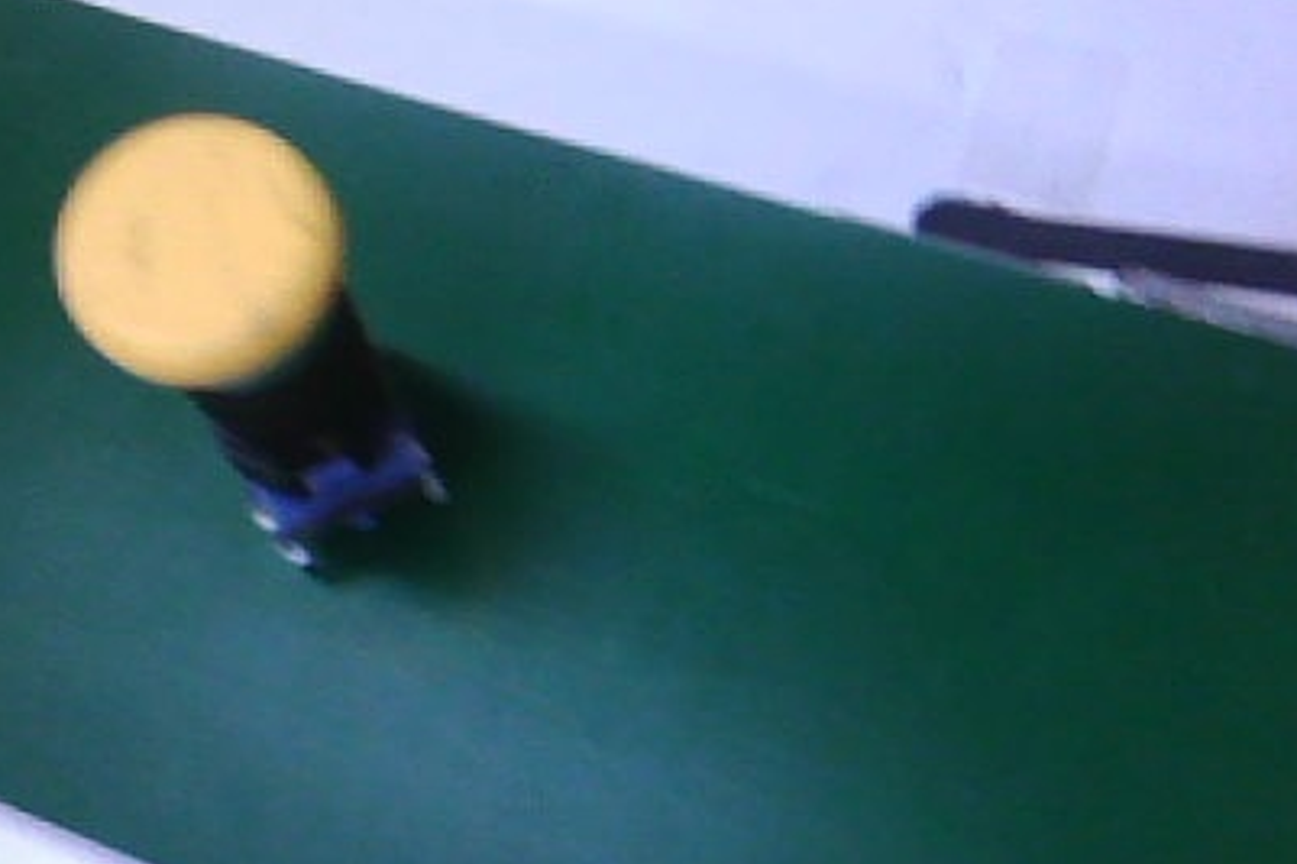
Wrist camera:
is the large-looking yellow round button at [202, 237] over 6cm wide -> no
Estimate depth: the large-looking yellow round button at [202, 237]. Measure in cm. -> 19.7cm
